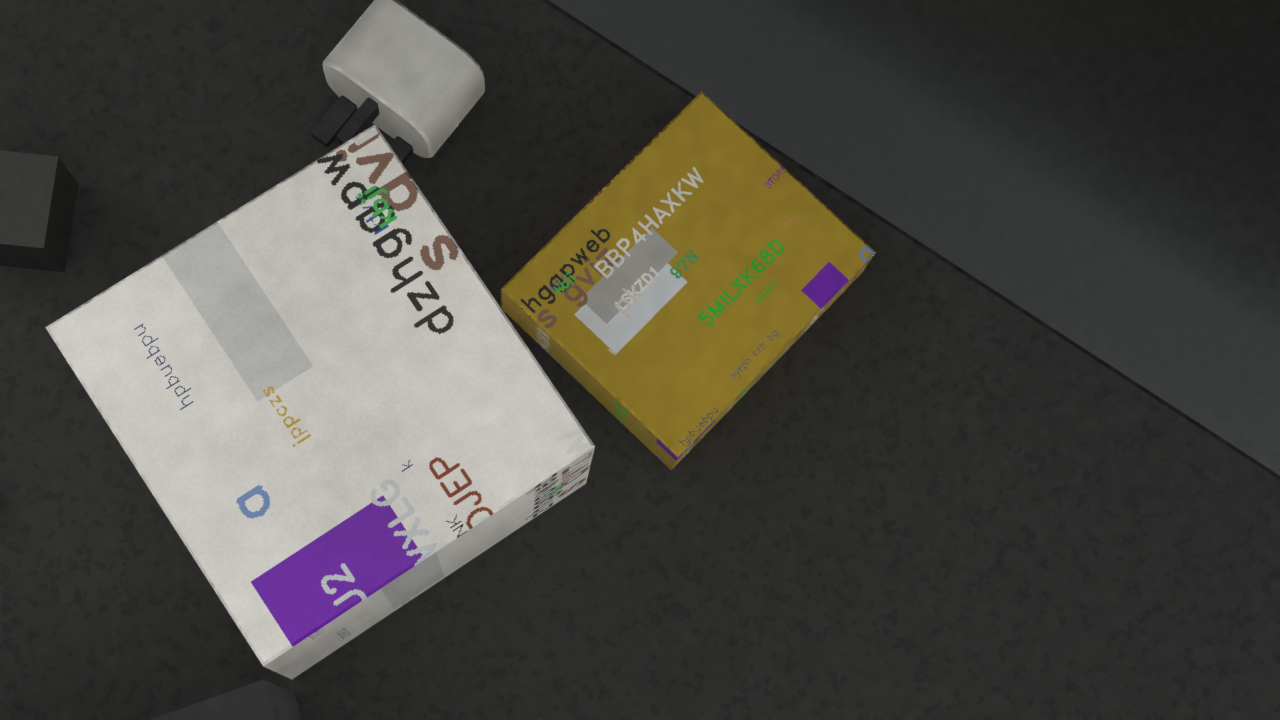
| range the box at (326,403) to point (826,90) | 22.7 cm |
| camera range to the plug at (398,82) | 59.9 cm |
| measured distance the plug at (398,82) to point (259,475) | 13.6 cm |
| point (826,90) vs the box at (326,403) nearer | the box at (326,403) |
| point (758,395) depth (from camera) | 61.9 cm |
